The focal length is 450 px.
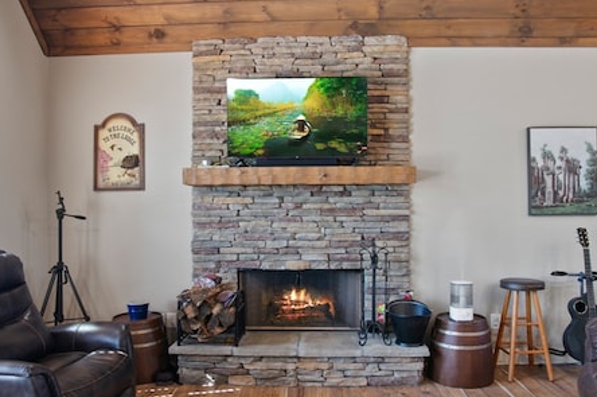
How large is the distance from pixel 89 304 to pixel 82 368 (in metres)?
1.73

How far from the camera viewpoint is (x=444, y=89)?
150 inches

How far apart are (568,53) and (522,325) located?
2.27 m

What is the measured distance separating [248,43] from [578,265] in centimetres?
333

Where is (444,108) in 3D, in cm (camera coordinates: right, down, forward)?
(122, -75, 380)

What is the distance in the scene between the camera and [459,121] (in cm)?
379

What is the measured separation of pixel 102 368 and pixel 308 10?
9.65ft

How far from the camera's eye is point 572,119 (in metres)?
3.76

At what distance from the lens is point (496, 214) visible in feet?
12.4

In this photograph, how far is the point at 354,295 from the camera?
3.82 m

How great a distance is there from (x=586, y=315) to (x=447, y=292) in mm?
1034

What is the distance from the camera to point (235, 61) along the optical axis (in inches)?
151

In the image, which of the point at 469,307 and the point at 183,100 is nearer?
the point at 469,307

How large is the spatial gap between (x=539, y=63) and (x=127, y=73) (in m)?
3.49

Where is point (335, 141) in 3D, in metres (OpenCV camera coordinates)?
(0.29, -0.44, 3.59)

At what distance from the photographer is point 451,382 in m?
3.24

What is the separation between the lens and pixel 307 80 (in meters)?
3.59

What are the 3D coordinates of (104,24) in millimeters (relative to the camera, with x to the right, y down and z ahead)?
(-1603, -1431, 3817)

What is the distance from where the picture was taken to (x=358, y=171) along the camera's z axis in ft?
11.5
